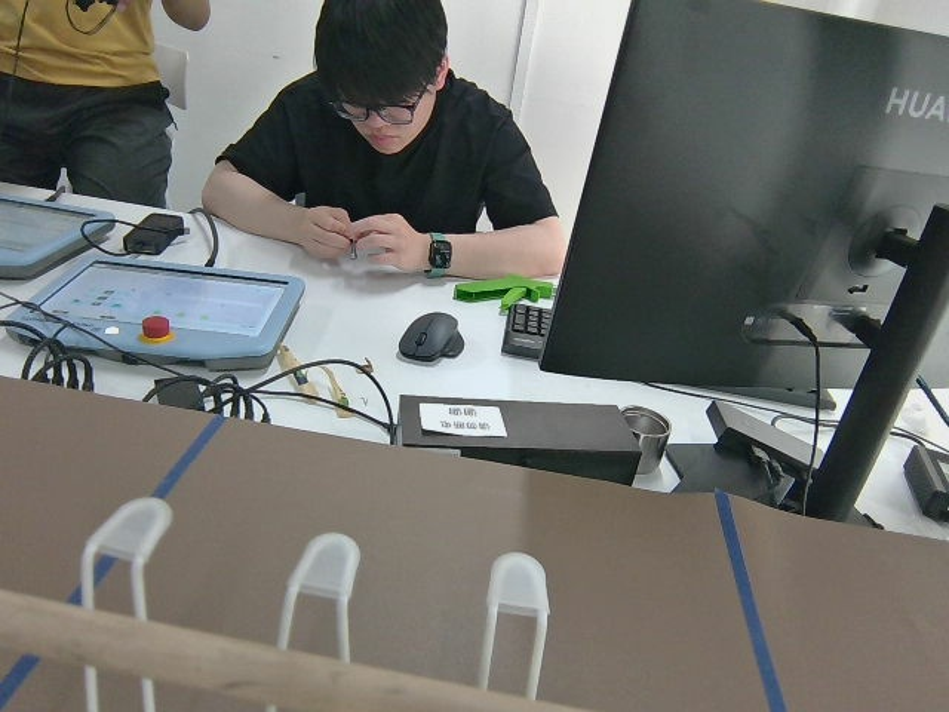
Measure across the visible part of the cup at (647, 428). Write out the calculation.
Real span ≈ 6.7 cm
Endpoints: (642, 406), (656, 467)
Apparent span = √((656 − 642)² + (467 − 406)²) = 63 px
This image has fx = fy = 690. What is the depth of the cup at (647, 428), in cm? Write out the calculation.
Distance from the camera = focal length × real span / apparent span = 690 × 6.7 / 63 = 73.4 cm
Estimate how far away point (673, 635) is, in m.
0.419
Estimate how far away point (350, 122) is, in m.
1.149
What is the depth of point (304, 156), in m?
1.182
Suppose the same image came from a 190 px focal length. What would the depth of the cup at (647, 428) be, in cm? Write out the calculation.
Distance from the camera = focal length × real span / apparent span = 190 × 6.7 / 63 = 20.2 cm
